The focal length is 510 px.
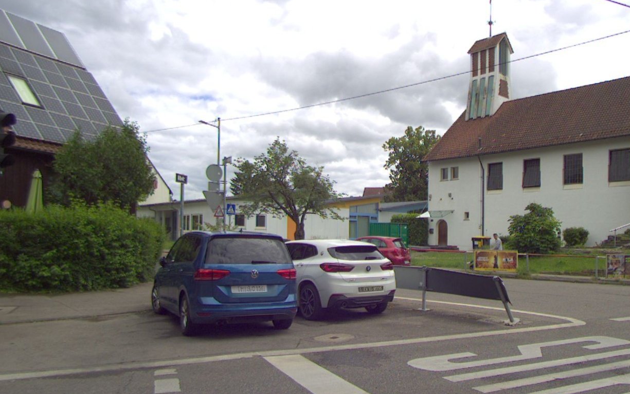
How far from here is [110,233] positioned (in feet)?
44.2

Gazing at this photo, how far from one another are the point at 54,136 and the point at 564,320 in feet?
50.8

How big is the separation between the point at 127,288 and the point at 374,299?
6.50 m

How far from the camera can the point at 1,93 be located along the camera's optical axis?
650 inches

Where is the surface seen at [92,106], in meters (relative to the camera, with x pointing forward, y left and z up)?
(19.53, 8.17, 3.16)

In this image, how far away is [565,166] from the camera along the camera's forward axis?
1548 inches

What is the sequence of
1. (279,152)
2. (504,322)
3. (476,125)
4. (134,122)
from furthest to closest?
(476,125)
(279,152)
(134,122)
(504,322)

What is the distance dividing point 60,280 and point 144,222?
9.75 ft

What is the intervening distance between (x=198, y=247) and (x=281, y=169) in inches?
955

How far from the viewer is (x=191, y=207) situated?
42806 millimetres

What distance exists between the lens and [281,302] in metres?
7.72

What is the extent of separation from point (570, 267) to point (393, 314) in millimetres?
15431

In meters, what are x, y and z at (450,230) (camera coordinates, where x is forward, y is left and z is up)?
(44.71, -12.16, -2.90)

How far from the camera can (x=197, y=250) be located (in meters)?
7.70

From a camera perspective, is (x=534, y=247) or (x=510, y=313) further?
(x=534, y=247)

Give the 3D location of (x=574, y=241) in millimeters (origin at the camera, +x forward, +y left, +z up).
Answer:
(29629, -15747, -2569)

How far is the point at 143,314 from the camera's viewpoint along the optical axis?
9525 mm

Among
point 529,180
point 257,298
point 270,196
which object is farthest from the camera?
point 529,180

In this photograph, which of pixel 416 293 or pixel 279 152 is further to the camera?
pixel 279 152

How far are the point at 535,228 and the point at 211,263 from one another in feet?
70.3

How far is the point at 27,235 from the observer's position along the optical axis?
1248 centimetres

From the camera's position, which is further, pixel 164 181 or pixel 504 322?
pixel 164 181

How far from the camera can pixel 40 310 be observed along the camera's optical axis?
9.69 metres
